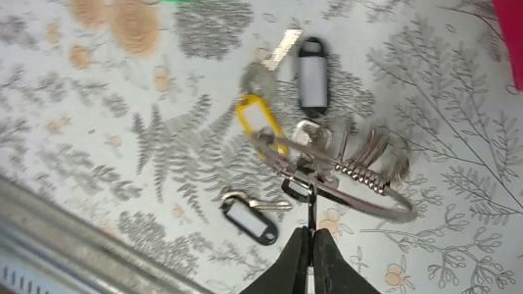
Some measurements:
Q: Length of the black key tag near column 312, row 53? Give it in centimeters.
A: I make the black key tag near column 312, row 53 about 4.6 cm.
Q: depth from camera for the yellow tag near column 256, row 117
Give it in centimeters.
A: Around 25.3 cm.
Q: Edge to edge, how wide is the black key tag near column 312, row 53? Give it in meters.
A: Around 0.018 m, I'd say.
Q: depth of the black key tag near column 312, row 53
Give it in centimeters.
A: 23.1 cm.
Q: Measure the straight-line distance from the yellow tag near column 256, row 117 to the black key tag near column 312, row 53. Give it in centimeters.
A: Straight line: 5.6 cm.
